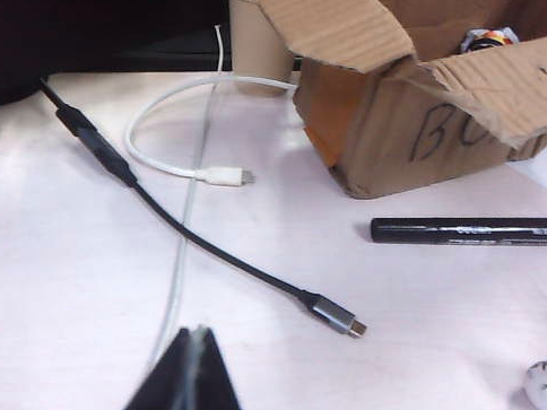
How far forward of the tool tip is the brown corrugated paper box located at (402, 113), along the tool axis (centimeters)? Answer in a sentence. Looking down the gripper's axis, the fingertips are behind the brown corrugated paper box located at (402, 113) by 20.7 centimeters.
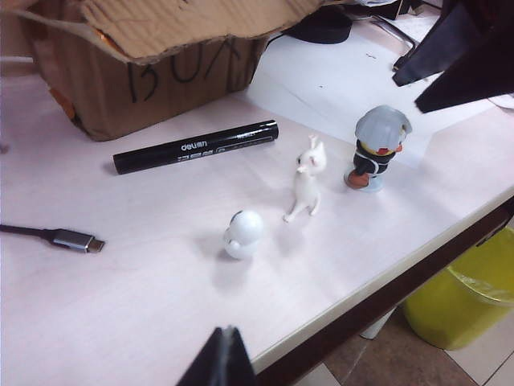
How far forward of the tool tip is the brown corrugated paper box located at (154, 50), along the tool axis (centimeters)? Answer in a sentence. Looking down the gripper's axis, the fingertips are behind the brown corrugated paper box located at (154, 50) by 13.8 centimeters.
